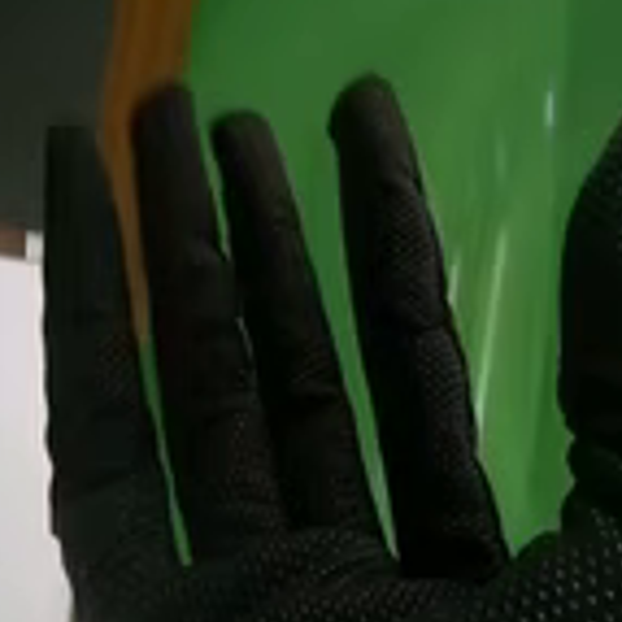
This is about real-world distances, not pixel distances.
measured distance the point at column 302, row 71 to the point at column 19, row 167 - 279 mm
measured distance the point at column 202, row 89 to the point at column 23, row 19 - 233 mm
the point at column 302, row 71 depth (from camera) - 490 mm
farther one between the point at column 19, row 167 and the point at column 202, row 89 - the point at column 202, row 89
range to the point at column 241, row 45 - 488 mm
